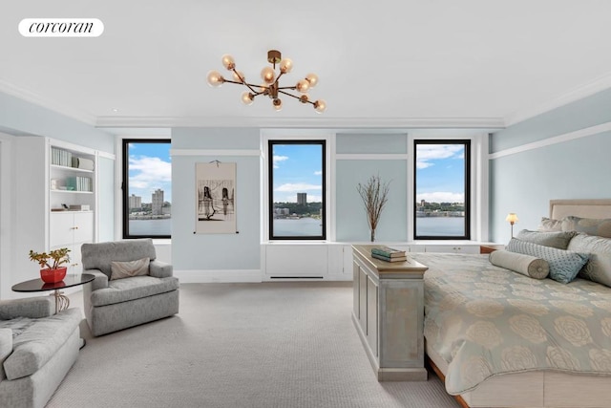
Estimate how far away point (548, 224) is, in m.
3.319
